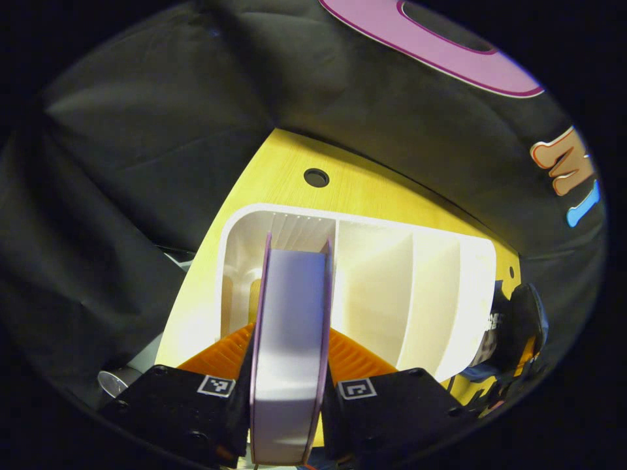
Range to point (304, 113)? -> It's about 0.318 m away.
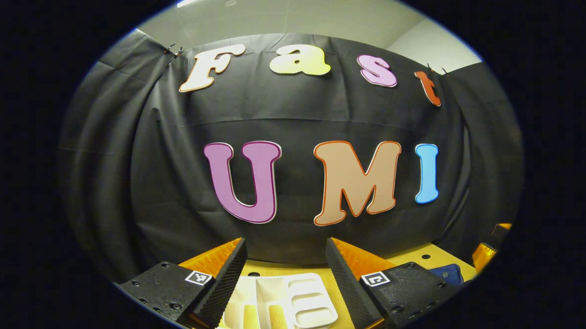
Range to point (319, 222)? -> It's about 0.452 m away.
